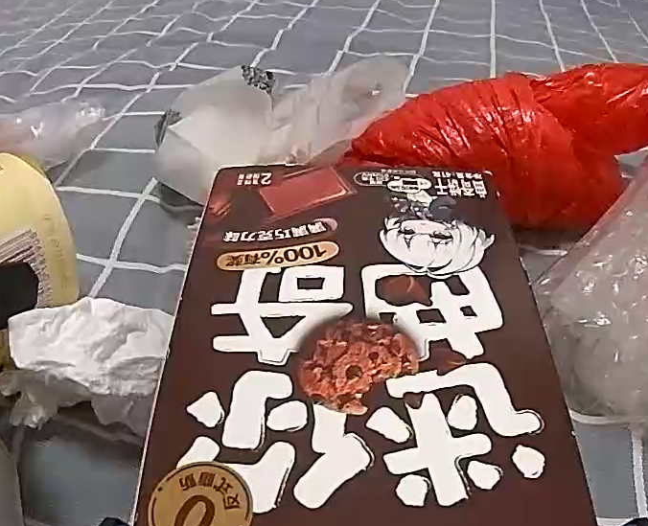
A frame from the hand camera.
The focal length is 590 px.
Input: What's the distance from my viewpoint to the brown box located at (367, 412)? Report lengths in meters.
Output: It's about 0.118 m away.
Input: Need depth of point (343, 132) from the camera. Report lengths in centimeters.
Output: Point (343, 132) sits about 21.2 cm away.
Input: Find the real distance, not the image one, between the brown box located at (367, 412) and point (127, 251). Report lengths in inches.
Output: I get 5.8 in.
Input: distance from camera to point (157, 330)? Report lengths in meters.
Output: Approximately 0.177 m.
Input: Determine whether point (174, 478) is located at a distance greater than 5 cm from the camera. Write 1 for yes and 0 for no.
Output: 1
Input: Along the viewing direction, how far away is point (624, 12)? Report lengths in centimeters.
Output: It's about 53.5 cm away.
